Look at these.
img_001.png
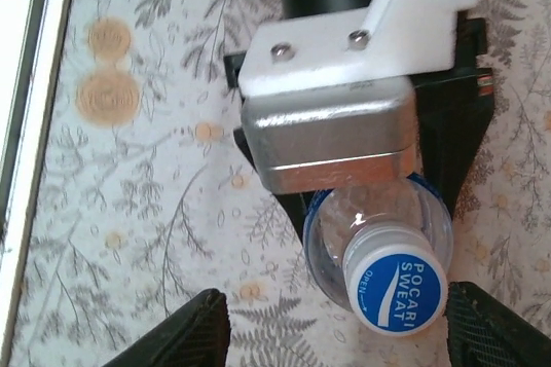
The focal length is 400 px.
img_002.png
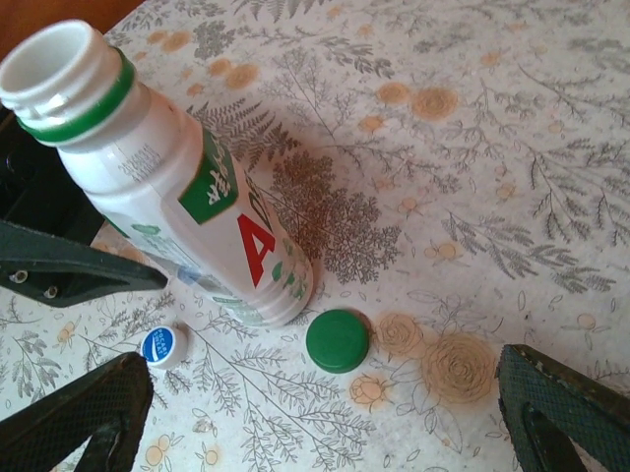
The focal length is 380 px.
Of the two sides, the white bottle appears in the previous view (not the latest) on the right.
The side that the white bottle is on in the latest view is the left.
